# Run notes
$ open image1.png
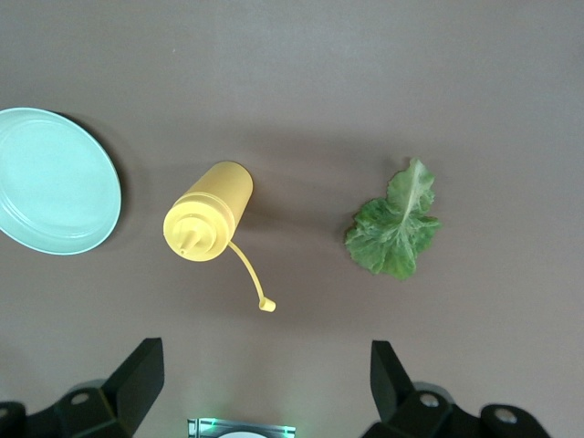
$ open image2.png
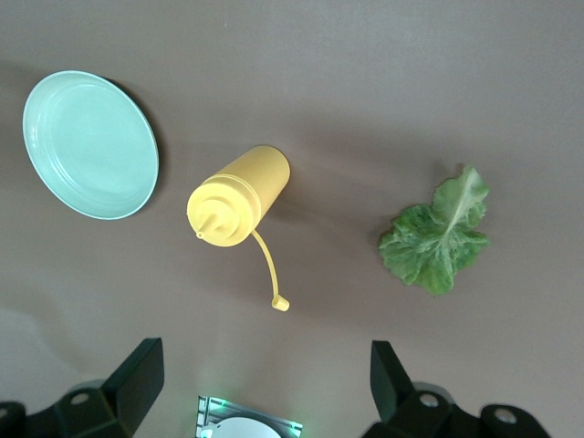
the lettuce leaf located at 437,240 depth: 43.3 cm
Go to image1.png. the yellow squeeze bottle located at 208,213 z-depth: 32.0 cm
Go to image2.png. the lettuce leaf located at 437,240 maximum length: 15.9 cm
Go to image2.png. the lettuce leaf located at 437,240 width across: 10.1 cm
